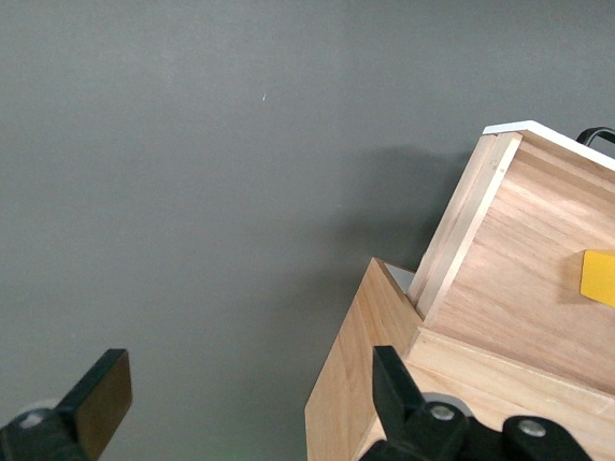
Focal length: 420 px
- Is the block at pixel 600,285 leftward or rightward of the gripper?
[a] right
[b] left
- [a] right
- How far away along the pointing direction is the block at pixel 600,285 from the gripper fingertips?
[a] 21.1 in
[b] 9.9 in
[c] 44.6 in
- [b] 9.9 in
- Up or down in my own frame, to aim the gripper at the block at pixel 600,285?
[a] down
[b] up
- [a] down
